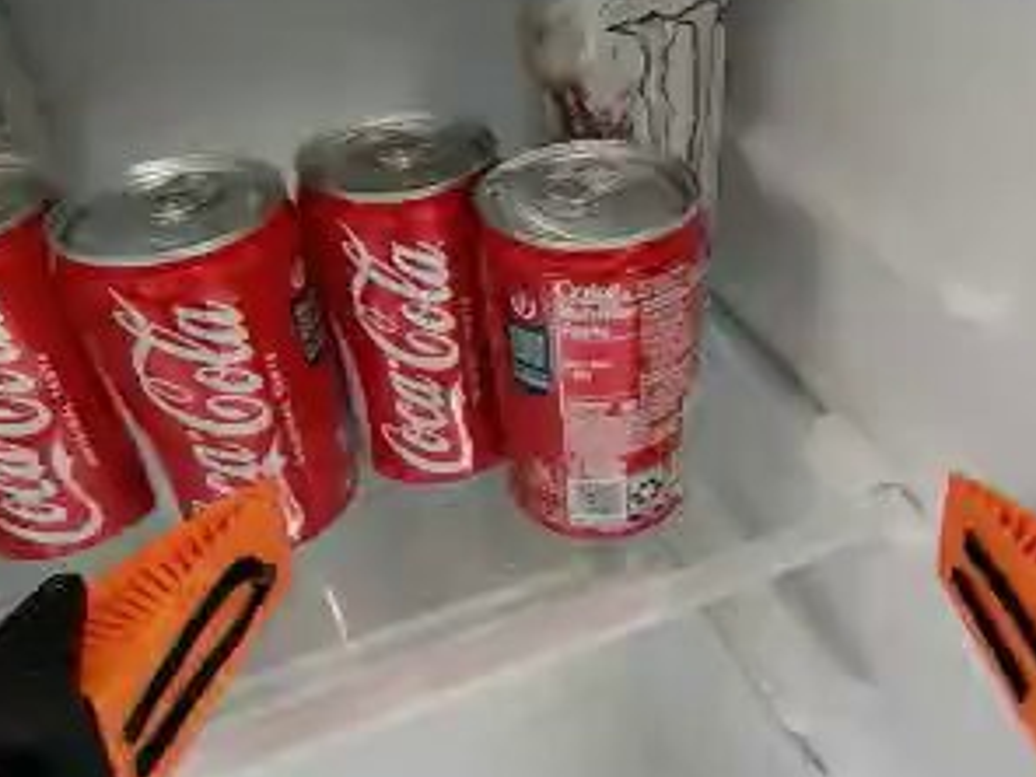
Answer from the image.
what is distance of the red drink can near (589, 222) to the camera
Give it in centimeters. 19.7 centimeters
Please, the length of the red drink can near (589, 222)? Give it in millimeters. 109 millimeters
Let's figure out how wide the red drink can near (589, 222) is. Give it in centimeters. 5.3 centimeters
